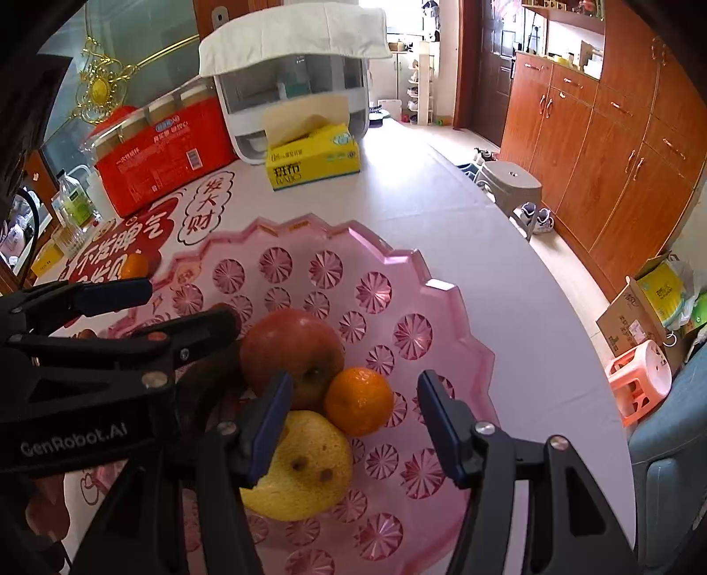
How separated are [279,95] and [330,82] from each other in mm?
88

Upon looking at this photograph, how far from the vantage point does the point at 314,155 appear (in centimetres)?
32.9

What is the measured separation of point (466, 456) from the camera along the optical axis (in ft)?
0.200

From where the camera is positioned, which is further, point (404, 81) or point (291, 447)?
point (404, 81)

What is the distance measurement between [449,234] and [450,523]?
0.275 m

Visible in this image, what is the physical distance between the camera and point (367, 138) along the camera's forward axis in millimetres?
462

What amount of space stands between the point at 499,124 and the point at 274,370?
2.936 meters

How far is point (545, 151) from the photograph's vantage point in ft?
3.849

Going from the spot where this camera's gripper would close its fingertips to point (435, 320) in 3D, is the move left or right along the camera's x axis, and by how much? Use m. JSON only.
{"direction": "right", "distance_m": 0.048}

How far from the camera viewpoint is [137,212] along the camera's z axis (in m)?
0.408

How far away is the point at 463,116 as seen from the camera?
2305mm

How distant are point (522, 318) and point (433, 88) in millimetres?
3196

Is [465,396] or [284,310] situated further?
[284,310]

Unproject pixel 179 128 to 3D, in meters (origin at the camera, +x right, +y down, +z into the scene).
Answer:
(-0.323, -0.326, 0.340)

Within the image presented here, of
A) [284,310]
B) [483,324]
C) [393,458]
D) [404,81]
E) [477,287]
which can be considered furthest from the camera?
[404,81]

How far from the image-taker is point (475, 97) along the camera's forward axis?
205.5cm

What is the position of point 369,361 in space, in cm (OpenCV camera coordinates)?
(1.0, 3.9, 18.5)

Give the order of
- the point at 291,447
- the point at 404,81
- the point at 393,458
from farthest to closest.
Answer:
1. the point at 404,81
2. the point at 393,458
3. the point at 291,447

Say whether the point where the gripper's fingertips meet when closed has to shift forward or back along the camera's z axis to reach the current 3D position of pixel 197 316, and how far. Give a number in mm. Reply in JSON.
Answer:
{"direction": "back", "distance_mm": 33}

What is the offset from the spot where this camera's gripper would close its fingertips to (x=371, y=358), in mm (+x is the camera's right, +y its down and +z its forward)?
(11, 1, 55)

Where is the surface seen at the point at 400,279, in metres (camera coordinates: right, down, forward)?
(0.031, -0.017, 0.177)

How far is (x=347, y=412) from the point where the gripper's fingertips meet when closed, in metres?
0.023

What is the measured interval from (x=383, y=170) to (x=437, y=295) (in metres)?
0.296

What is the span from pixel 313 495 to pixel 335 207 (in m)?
0.307

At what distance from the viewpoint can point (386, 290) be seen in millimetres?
184

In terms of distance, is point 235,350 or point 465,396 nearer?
point 465,396

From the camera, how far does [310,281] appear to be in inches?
8.28
